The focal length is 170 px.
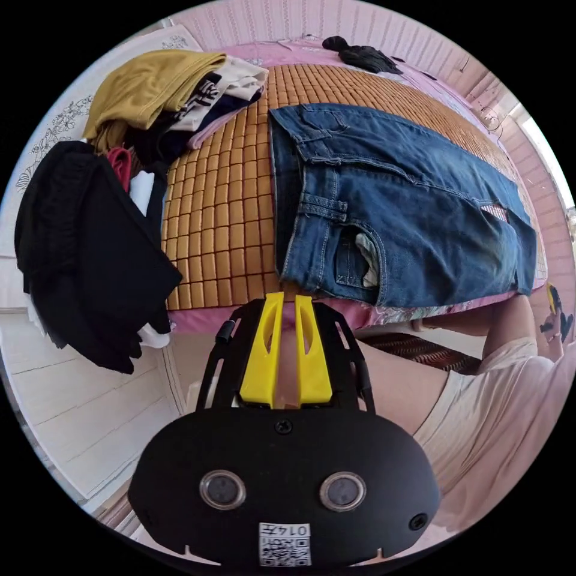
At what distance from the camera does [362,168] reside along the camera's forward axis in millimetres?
203

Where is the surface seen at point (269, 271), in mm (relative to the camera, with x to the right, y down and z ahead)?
(-30, -33, 242)

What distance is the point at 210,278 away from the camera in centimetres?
24.8

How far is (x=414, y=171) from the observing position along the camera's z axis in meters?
0.196

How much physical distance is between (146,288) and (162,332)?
0.289 feet

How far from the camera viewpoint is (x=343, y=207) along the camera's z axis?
0.672ft

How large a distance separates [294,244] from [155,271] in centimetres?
19.1

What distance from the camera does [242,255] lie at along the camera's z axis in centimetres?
24.3

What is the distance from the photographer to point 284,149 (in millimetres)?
218

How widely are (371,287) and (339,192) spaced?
13.9 cm

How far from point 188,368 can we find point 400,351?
42.80 inches

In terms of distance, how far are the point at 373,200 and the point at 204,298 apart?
0.294 metres

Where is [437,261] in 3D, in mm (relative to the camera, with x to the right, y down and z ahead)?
(226, -49, 197)

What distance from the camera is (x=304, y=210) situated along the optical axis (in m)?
0.209

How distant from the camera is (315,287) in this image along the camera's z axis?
224 millimetres

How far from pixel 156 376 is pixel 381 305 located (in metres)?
1.141

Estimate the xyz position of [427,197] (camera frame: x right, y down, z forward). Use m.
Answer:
(0.230, -0.161, 0.197)

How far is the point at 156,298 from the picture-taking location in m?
0.192
